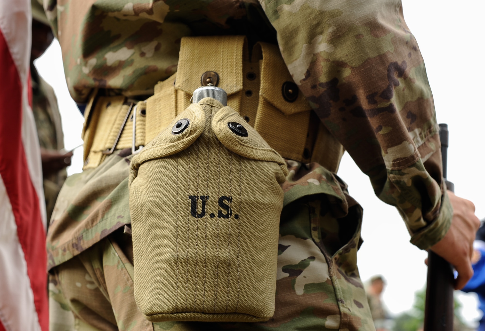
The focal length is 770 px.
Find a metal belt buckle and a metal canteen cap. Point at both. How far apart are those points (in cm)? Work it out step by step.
Metal belt buckle: pixel (119, 132), depth ≈ 92.9 cm
Metal canteen cap: pixel (210, 94), depth ≈ 79.3 cm
Offset across the image ≈ 12.1 cm
Depth offset = 92.9 - 79.3 = 13.6 cm
Distance = sqrt(offset across the image^2 + depth offset^2) = sqrt(12.1^2 + 13.6^2) = 18.2 cm
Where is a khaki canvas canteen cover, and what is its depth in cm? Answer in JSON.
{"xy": [207, 220], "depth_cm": 72.1}
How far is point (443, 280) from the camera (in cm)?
111.4
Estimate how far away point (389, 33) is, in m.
0.826
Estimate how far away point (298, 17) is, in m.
0.824
